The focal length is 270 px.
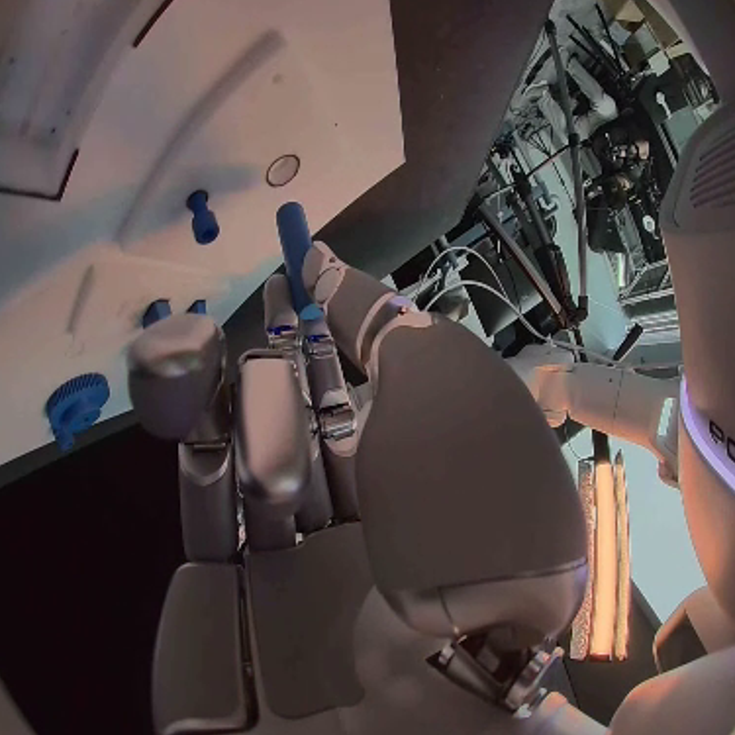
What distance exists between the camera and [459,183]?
34.7cm

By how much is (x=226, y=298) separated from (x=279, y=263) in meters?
0.058

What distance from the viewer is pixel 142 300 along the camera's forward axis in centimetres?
13.6

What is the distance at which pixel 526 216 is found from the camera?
24.58 inches

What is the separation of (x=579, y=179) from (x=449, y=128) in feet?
1.618

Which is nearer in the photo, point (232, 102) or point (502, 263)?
point (232, 102)

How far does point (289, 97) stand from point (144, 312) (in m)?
0.146

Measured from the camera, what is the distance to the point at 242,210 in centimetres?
14.1

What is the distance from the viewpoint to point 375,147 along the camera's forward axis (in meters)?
0.174

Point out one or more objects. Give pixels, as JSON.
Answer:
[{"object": "blue peg", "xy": [294, 249]}]

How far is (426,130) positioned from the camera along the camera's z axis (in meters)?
0.189

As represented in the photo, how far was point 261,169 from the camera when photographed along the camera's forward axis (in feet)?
0.405

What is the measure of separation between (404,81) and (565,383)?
42.5cm

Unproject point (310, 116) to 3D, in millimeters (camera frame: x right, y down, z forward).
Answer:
(-31, -105, 114)

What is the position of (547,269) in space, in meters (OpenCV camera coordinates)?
(0.474, -0.208, 0.584)

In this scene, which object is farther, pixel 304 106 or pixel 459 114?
pixel 459 114

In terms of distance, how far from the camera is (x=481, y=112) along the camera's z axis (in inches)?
7.83

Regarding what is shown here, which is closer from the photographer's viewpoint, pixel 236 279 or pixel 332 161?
pixel 332 161
